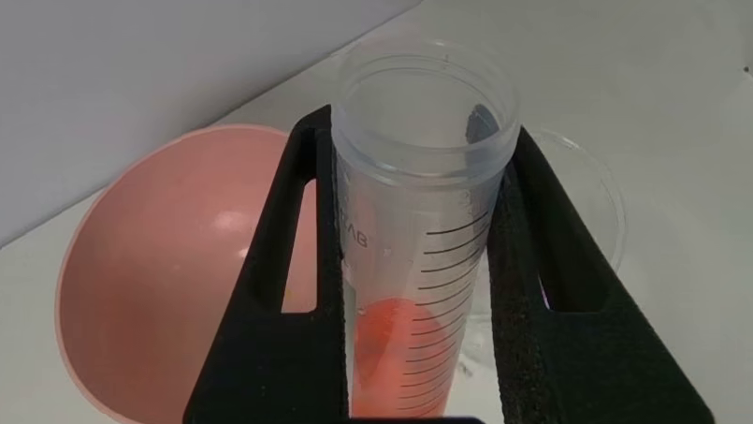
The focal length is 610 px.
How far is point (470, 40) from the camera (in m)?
0.41
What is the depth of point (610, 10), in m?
0.40
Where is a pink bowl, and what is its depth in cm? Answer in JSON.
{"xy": [163, 237], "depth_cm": 33.4}
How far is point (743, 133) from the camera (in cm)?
33.7
